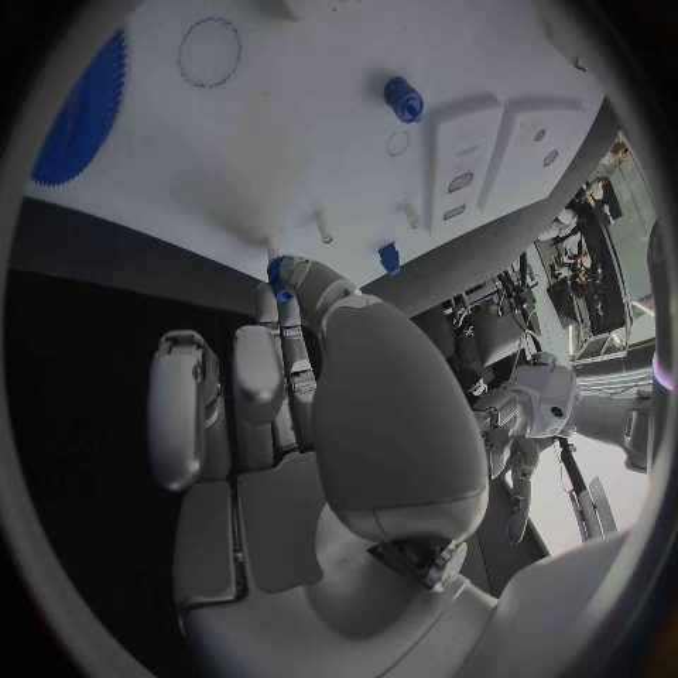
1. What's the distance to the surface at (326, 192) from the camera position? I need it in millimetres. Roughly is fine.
103mm
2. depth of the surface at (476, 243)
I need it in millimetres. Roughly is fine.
245mm
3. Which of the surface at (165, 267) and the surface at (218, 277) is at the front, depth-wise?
the surface at (165, 267)
